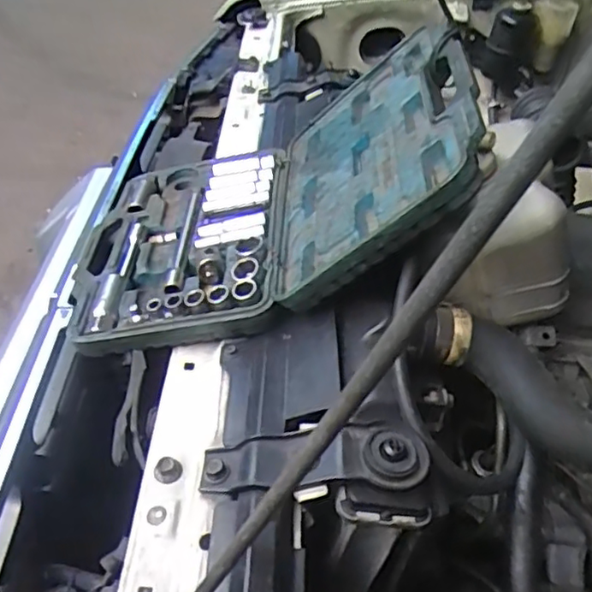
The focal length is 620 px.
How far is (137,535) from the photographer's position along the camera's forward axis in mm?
392

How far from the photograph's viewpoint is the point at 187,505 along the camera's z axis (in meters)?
0.41

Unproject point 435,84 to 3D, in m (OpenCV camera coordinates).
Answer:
(0.107, -0.162, 0.473)

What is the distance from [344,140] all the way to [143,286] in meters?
0.22

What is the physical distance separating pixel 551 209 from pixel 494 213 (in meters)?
0.35

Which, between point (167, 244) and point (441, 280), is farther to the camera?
point (167, 244)

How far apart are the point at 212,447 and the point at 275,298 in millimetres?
118

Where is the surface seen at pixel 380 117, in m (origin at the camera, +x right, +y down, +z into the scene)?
(0.071, -0.151, 0.524)

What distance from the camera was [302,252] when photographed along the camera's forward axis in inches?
19.47

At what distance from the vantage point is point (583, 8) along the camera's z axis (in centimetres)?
107.1

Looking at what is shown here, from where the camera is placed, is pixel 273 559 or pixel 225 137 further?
pixel 225 137

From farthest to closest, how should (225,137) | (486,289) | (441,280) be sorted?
(225,137)
(486,289)
(441,280)

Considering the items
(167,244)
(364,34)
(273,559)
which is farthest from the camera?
(364,34)

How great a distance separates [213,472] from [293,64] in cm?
66.1

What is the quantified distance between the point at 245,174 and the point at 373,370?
0.46 metres

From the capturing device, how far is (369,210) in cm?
46.2

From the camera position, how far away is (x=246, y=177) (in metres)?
0.60

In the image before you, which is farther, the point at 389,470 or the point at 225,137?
the point at 225,137

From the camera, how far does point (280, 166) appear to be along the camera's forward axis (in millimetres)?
605

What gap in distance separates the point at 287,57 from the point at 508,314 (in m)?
0.54

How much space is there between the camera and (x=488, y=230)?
0.14 m

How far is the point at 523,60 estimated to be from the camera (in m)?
1.12

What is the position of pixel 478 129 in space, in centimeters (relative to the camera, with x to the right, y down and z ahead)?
(11.7, -10.7, 39.7)
